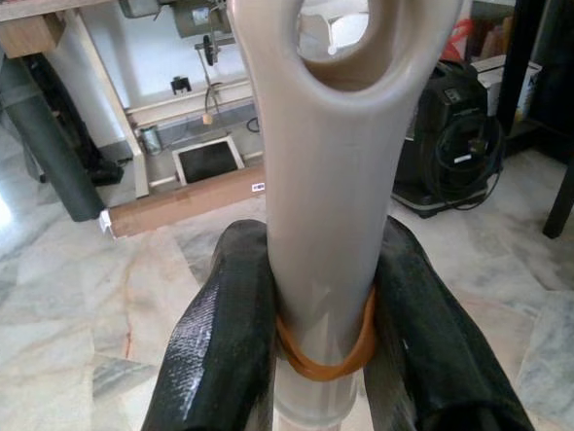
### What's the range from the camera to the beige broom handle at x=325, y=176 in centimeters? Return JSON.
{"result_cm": 5.8}

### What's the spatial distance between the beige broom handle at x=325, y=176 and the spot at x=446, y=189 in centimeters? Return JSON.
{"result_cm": 114.4}

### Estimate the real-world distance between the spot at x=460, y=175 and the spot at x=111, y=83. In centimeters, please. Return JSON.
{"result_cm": 116.0}

